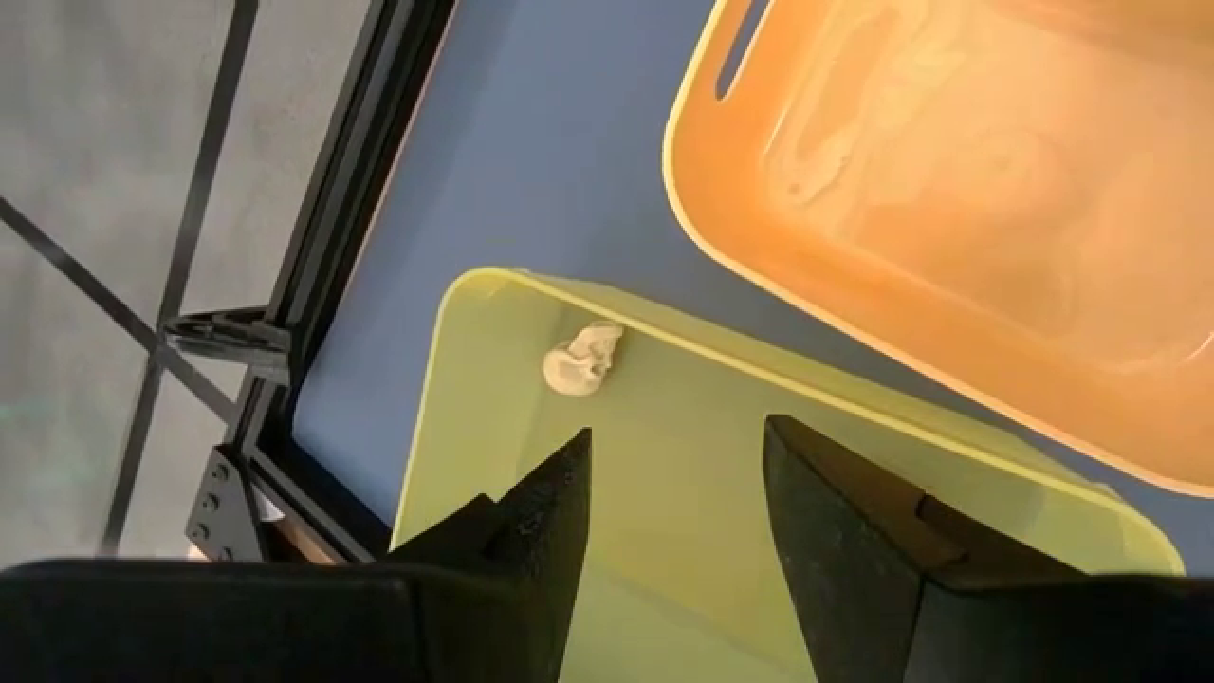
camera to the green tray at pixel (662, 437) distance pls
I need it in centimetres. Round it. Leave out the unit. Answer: 23
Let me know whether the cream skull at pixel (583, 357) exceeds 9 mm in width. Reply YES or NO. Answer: YES.
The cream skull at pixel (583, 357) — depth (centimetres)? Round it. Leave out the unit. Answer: 23
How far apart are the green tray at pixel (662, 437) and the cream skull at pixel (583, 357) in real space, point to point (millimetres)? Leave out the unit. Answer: 42
